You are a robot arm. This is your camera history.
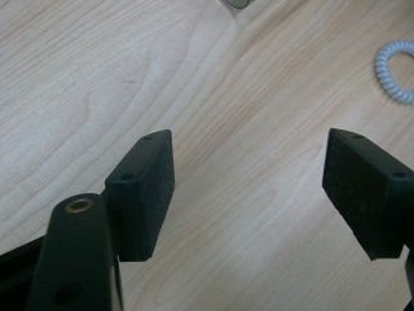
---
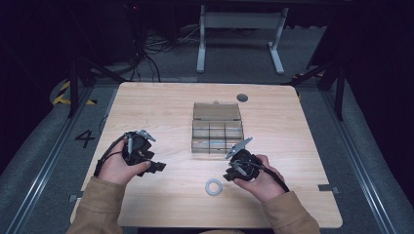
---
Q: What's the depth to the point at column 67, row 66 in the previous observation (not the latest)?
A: About 19.5 cm from the camera.
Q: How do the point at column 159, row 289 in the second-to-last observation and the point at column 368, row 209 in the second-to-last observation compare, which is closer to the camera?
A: The point at column 368, row 209 in the second-to-last observation is closer.
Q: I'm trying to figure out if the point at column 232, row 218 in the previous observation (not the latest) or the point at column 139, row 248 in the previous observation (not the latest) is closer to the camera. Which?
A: The point at column 139, row 248 in the previous observation (not the latest), by the look of it.
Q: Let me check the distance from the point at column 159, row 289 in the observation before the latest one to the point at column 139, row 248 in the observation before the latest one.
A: Roughly 10.9 cm in a straight line.
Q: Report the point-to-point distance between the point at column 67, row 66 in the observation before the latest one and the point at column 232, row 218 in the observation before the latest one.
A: 14.9 cm
